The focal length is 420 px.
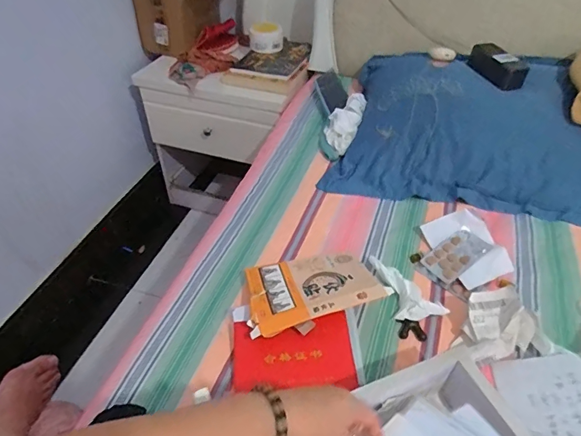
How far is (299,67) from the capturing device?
113.4 centimetres

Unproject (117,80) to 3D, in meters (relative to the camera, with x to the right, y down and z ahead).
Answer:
(-0.588, -0.468, 1.424)

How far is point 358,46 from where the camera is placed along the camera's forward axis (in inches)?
42.82

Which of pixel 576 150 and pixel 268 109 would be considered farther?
pixel 268 109

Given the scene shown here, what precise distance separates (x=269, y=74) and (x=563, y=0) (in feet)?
2.220

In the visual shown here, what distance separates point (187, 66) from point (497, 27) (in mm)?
774

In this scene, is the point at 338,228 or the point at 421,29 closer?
the point at 338,228

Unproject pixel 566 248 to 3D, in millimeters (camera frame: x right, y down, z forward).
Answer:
(475, 52, 723)

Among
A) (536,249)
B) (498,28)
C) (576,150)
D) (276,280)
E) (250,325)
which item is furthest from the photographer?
(498,28)

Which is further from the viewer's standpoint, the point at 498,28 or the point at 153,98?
the point at 153,98

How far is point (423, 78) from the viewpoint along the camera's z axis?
893 mm

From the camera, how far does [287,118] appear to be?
105.6 centimetres

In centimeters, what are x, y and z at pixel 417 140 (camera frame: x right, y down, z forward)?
(25.1, -15.3, 82.7)

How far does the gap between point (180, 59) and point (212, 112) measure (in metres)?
0.171

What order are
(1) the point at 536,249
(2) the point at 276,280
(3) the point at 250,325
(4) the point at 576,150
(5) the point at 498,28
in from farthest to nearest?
(5) the point at 498,28, (4) the point at 576,150, (1) the point at 536,249, (2) the point at 276,280, (3) the point at 250,325

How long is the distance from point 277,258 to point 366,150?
12.38 inches

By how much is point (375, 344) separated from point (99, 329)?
854 millimetres

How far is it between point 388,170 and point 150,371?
1.815 ft

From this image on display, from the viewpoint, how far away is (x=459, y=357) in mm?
484

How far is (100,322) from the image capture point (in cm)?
118.9

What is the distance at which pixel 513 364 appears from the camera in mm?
567

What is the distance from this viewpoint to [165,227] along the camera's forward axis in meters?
1.474

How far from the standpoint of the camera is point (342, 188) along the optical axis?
0.839 meters
